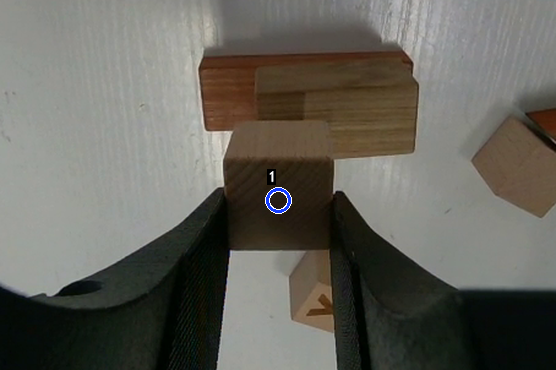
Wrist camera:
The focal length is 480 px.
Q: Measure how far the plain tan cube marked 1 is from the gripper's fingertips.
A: 1.2 cm
